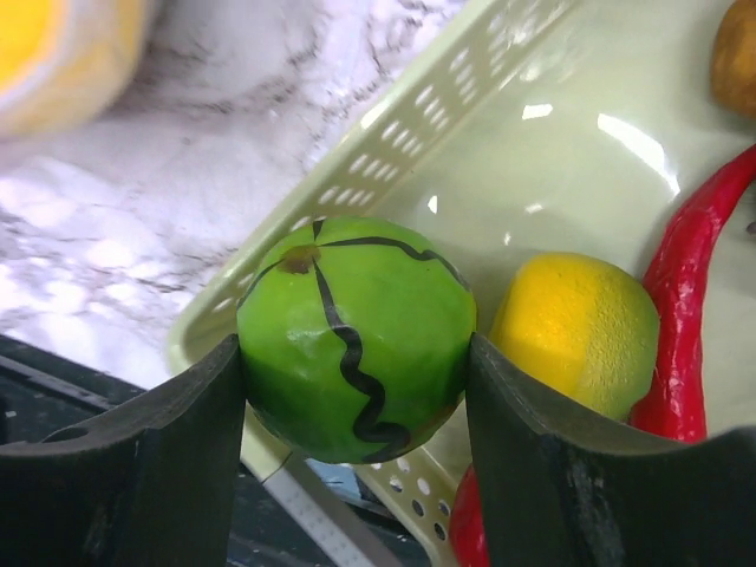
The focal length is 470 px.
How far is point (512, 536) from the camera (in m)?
0.092
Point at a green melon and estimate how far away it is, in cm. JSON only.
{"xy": [356, 318], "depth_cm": 11.5}
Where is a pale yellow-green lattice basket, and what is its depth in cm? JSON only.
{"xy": [481, 47], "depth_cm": 14.5}
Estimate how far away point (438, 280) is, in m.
0.128
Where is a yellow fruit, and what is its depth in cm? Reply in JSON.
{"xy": [575, 324], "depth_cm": 15.7}
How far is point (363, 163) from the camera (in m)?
0.156
